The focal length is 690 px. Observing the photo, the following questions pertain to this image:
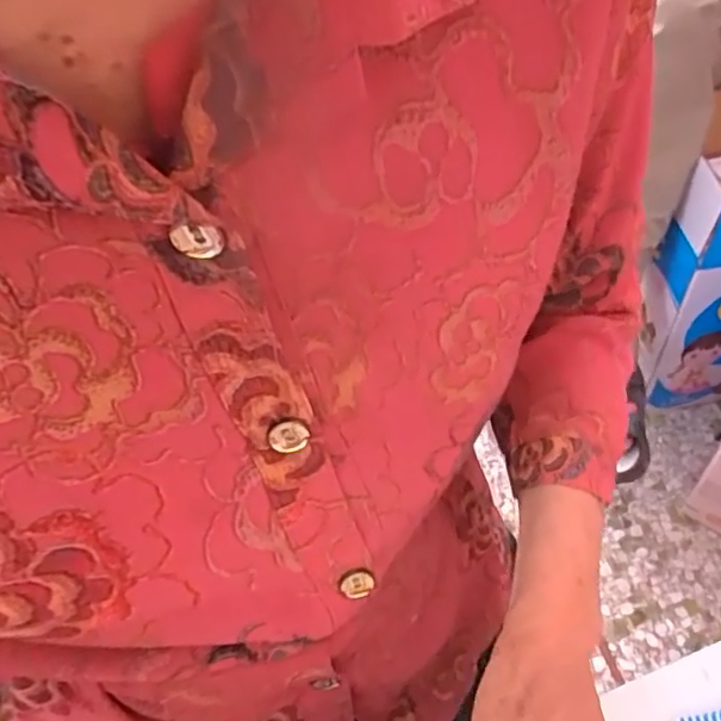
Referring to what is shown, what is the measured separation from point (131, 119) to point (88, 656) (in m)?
0.226

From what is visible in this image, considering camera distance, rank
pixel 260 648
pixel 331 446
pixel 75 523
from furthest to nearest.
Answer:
1. pixel 260 648
2. pixel 331 446
3. pixel 75 523

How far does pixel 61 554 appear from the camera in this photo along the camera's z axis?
0.796ft

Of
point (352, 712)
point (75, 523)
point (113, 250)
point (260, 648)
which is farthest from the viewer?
point (352, 712)

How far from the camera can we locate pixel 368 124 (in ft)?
0.745

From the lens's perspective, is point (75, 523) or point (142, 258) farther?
point (75, 523)

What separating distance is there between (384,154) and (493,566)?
31.2cm

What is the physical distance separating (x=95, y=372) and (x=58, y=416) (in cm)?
1.9

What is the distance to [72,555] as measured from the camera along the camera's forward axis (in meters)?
0.244

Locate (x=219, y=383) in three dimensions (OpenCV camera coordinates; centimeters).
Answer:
(-4.4, 1.0, 24.7)

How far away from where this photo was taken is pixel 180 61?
206 millimetres

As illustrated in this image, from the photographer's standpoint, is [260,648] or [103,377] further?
[260,648]

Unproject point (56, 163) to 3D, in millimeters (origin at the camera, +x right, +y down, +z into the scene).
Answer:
(-68, -43, 190)

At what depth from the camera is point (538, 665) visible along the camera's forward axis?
0.834ft

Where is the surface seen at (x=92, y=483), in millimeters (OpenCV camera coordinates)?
(-84, 43, 244)

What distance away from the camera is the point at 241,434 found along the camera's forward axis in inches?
10.17

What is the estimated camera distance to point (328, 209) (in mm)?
238

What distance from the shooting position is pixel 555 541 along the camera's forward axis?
0.295 meters

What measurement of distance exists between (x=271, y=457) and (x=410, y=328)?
7.0cm

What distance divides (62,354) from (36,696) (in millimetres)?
267

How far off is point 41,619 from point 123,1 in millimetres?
187

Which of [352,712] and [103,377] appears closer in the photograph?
[103,377]

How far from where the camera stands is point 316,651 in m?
0.325
